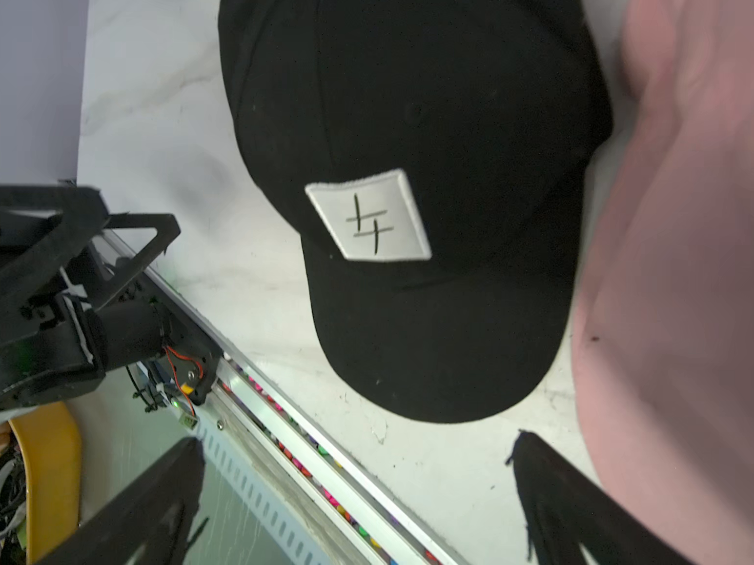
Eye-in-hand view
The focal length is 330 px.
Operator: At a constant speed, which of the brim or the black cap @ <400, 70> would the camera reach later if heading straight for it?
Robot: the brim
Operator: Moving straight from the camera at a steady speed, which of the brim or the black cap @ <400, 70> would be reached sooner?
Robot: the black cap
Operator: If this image loads line by line from the top down, which of the brim or the black cap @ <400, 70> appears on screen first?
Robot: the black cap
Operator: Would a small rightward shift of the gripper, as seen by the wrist camera, take it toward or away from the brim?
Robot: toward
Operator: If a vertical line through the gripper splits the frame and I delete the piece lacking the brim, is it the right or left piece that gets deleted?
Robot: left
